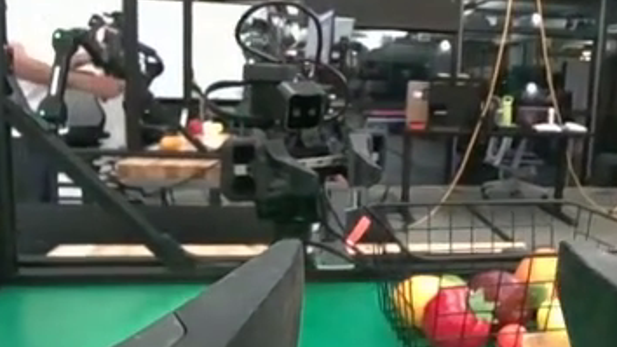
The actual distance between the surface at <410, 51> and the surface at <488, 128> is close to three feet.
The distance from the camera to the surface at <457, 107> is fourteen feet.
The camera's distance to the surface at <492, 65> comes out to fifteen feet.
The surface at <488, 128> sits fourteen feet from the camera.
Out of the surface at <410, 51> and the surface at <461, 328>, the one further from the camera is the surface at <410, 51>.
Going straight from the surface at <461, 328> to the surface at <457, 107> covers thirteen feet.
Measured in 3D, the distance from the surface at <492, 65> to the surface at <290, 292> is sixteen feet.
